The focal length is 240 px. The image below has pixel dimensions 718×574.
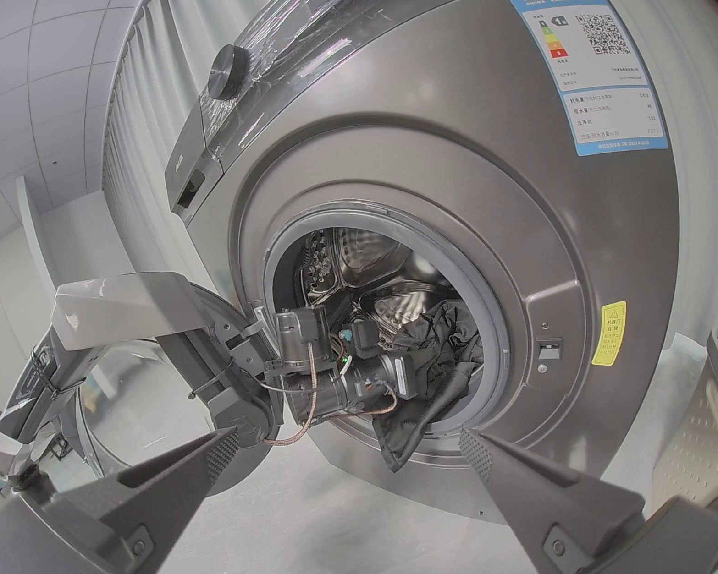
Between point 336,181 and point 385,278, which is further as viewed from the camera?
point 385,278

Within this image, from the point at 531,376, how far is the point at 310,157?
0.28 m

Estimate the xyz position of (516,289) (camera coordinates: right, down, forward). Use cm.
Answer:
(11.8, 0.0, 16.1)

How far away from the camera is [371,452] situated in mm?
385

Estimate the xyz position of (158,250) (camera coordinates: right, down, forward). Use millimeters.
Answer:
(-2018, -417, 1944)

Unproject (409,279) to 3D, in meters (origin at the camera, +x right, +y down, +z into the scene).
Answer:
(0.116, -0.018, 0.544)

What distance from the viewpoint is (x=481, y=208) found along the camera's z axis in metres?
0.15

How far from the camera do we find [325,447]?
51.2cm

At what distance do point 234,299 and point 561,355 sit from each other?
0.45 meters

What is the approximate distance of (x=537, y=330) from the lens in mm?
162

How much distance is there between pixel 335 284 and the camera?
0.65 meters

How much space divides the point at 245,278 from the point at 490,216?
0.33 meters

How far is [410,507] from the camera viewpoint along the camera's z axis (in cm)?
40.5

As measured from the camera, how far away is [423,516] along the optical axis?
37.6 cm

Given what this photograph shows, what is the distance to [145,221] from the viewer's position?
185.5cm

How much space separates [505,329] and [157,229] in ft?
8.25

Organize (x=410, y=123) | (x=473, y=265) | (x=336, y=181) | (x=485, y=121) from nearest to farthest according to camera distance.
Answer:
1. (x=485, y=121)
2. (x=410, y=123)
3. (x=473, y=265)
4. (x=336, y=181)

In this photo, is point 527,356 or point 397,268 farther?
point 397,268

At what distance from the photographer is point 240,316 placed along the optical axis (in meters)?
0.36

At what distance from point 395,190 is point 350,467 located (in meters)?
0.61

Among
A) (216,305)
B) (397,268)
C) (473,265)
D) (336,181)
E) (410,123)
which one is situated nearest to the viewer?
(410,123)

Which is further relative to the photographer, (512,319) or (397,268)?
(397,268)

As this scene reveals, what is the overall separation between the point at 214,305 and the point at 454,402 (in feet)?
1.24
